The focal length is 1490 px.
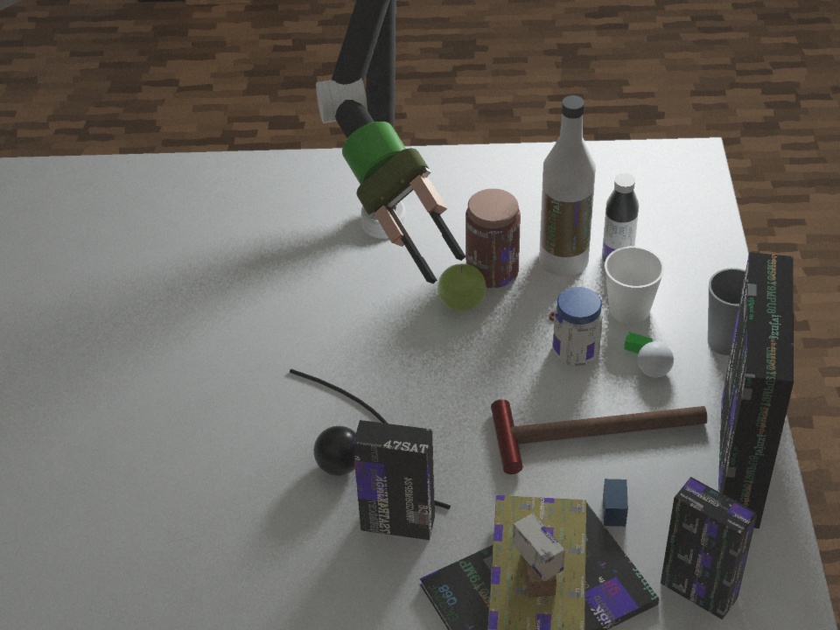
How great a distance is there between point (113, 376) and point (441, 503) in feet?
1.720

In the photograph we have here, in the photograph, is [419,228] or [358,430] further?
[419,228]

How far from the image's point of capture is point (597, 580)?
1.860m

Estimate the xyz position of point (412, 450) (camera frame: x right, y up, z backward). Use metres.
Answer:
(-0.009, -0.163, -1.799)

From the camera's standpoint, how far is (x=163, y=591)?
74.09 inches

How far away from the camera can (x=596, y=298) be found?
6.811 ft

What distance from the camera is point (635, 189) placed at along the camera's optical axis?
93.79 inches

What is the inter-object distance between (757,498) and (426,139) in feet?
6.180

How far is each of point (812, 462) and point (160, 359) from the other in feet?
4.500

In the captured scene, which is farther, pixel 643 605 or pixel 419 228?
pixel 419 228

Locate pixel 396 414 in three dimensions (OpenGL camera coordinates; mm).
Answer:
(-32, -138, -2072)

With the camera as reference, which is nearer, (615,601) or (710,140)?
(615,601)

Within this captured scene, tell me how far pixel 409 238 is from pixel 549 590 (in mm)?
461

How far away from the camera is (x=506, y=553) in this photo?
6.079 ft

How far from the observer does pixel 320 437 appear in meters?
1.972

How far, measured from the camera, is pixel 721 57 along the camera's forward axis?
379.2 centimetres

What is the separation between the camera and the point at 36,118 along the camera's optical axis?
3693 millimetres

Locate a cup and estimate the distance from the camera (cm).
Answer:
(633, 283), 220.1 cm

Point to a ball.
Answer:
(655, 359)
